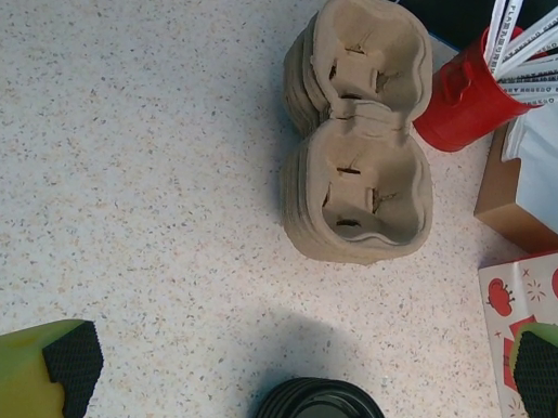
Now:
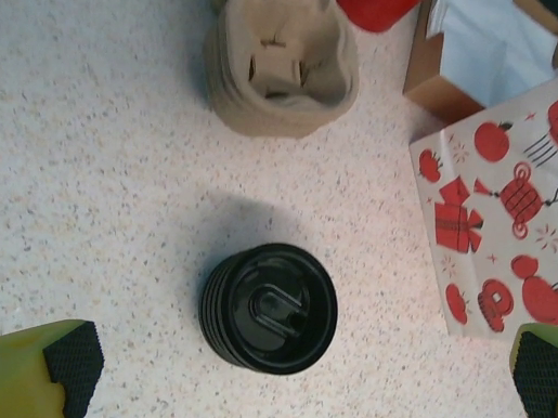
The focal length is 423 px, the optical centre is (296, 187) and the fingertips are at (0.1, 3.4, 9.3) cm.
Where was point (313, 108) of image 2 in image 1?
[384, 246]
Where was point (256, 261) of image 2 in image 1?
[314, 396]
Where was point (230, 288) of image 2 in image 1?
out of view
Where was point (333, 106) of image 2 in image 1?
[404, 244]
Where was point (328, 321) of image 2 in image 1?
out of view
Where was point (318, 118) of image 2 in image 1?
[388, 254]
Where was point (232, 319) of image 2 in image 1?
out of view
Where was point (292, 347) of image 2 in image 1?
out of view
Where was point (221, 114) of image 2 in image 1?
[292, 236]
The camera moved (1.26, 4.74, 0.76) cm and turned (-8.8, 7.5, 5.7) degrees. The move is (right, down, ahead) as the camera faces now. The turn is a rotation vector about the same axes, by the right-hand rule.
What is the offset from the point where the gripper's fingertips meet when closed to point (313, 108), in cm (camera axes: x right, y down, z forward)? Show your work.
In image 1: (384, 246)
Lens distortion: small
With the camera's turn undone = (384, 246) rotated by (8.8, -7.5, -5.7) degrees = (329, 174)
Disparity in y = 174 - 108 = 66 px
Pixels from centre = 174 - 187 = -13 px
Depth = (focal length * move down - pixels from centre * move ahead) / disparity = (423 * 4.74 - (-13) * 0.76) / 66 = (2005.02 - (-9.88)) / 66 = 2014.9 / 66 = 30.5 cm
Right of the camera = (x - centre x) * depth / focal length = (313 - 296) * 30.5 / 423 = 1.2 cm
Down from the camera = (y - centre y) * depth / focal length = (108 - 187) * 30.5 / 423 = -5.7 cm
Offset = (right, down, depth) - fingertips = (1.2, -5.7, 30.5) - (0.1, 3.4, 9.3) = (1.1, -9.1, 21.2) cm
Between the fingers? no
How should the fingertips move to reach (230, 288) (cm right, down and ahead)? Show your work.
In image 1: out of view, so can't triangulate
Estimated depth ≈ 28.2 cm
Right of the camera = (x - centre x) * depth / focal length = (230 - 296) * 28.2 / 423 = -4.4 cm
Down from the camera = (y - centre y) * depth / focal length = (288 - 187) * 28.2 / 423 = 6.7 cm
Offset = (right, down, depth) - fingertips = (-4.4, 6.7, 28.2) - (0.1, 3.4, 9.3) = (-4.5, 3.3, 18.9) cm
Between the fingers? no
